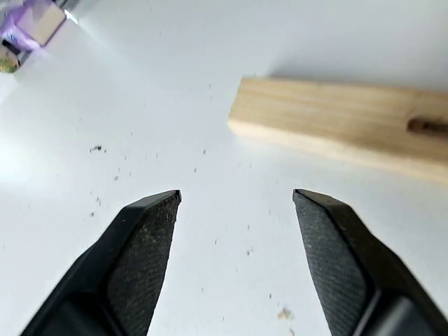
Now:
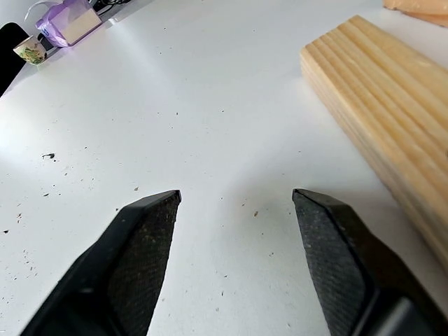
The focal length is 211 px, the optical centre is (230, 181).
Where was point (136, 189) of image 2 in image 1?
[197, 156]
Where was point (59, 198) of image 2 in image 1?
[125, 182]
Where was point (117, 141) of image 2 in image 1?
[156, 123]
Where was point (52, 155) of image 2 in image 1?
[93, 151]
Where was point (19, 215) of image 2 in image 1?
[91, 205]
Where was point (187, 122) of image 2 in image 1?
[219, 91]
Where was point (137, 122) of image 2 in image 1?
[168, 103]
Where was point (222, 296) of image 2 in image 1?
hidden
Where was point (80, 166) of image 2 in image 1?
[131, 152]
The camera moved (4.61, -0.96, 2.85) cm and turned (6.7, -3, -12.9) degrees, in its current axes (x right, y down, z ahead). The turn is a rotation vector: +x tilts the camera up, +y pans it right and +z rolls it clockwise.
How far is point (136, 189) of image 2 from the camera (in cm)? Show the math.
In image 1: (197, 156)
Lens distortion: small
Corrected for the turn = (197, 156) rotated by (-6.7, 3, 12.9) degrees = (212, 175)
Shift in x = 212 − 136 = 76 px
Pixels from centre = 212 − 230 = -18 px
Depth = (focal length × move right − pixels from centre × move ahead) / shift = (211 × 4.61 − (-18) × 2.85) / 76 = (972.71 − (-51.3)) / 76 = 1024.01 / 76 = 13.5 cm
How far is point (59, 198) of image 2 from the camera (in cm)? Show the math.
In image 1: (125, 182)
Lens distortion: small
Corrected for the turn = (125, 182) rotated by (-6.7, 3, 12.9) degrees = (138, 184)
Shift in x = 138 − 59 = 79 px
Pixels from centre = 138 − 230 = -92 px
Depth = (focal length × move right − pixels from centre × move ahead) / shift = (211 × 4.61 − (-92) × 2.85) / 79 = (972.71 − (-262.2)) / 79 = 1234.91 / 79 = 15.6 cm
